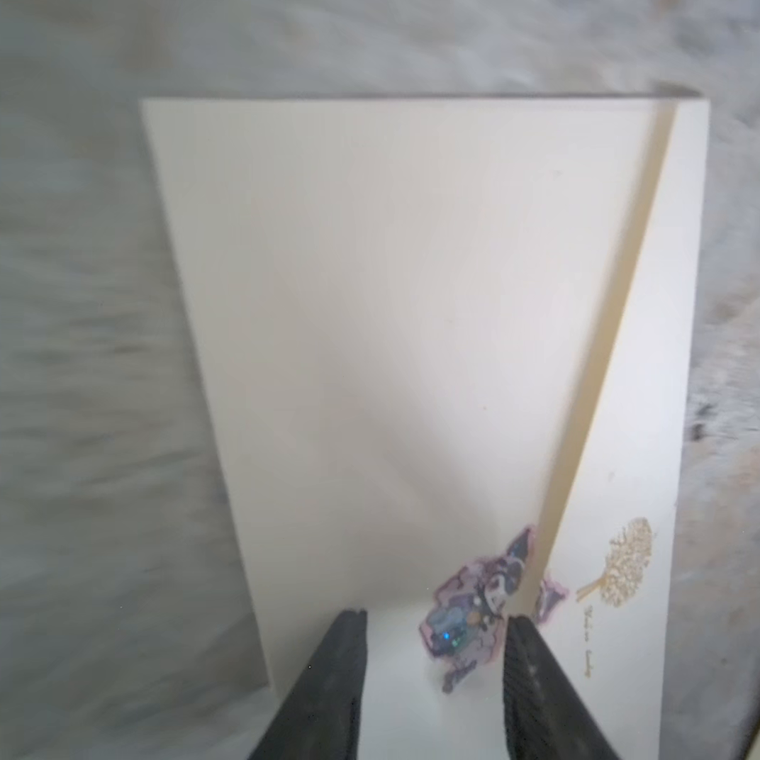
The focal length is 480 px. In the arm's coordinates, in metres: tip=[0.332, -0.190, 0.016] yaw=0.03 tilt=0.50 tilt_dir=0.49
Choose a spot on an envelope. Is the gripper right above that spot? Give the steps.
Envelope: at (400, 315)
Where the gripper would land: (409, 607)
Gap right in the image ≈ -0.001 m
Gap up in the image ≈ 0.059 m
Image right, in the arm's axes = (cos(yaw), sin(yaw)) = (cos(0.03), sin(0.03)) = (1.000, 0.030)
Image up, in the arm's axes = (-sin(yaw), cos(yaw)) = (-0.030, 1.000)
Move = gap right * image right + gap up * image up = -0.001 * (1.000, 0.030) + 0.059 * (-0.030, 1.000) = (-0.003, 0.059) m
Goal = tip + move = (0.332, -0.190) + (-0.003, 0.059) = (0.329, -0.131) m
Distance to move = sqrt((-0.003)^2 + 0.059^2) = 0.059 m
Lined up (within 0.02 m)? 0.059 >= 0.02, so no
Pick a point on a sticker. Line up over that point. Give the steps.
Sticker: at (475, 610)
Where the gripper would land: (409, 607)
Gap right in the image ≈ 0.016 m
Gap up in the image ≈ -0.006 m
Image right, in the arm's axes = (cos(yaw), sin(yaw)) = (cos(0.03), sin(0.03)) = (1.000, 0.030)
Image up, in the arm's axes = (-sin(yaw), cos(yaw)) = (-0.030, 1.000)
Move = gap right * image right + gap up * image up = 0.016 * (1.000, 0.030) + (-0.006) * (-0.030, 1.000) = (0.016, -0.006) m
Goal = tip + move = (0.332, -0.190) + (0.016, -0.006) = (0.348, -0.196) m
Distance to move = sqrt(0.016^2 + (-0.006)^2) = 0.017 m
Lined up to begin with (within 0.02 m)? 0.017 < 0.02, so yes
